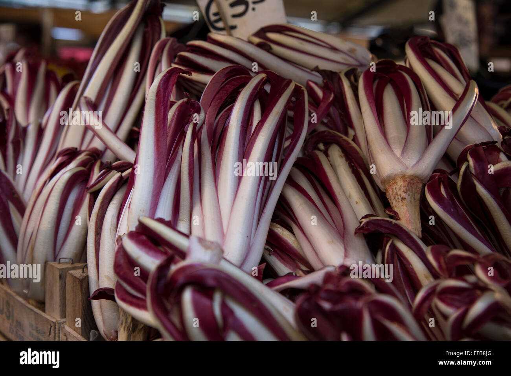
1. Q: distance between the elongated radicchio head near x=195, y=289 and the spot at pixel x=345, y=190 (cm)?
24.0
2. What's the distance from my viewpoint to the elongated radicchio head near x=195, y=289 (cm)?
47.3
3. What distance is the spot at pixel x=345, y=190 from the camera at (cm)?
64.3
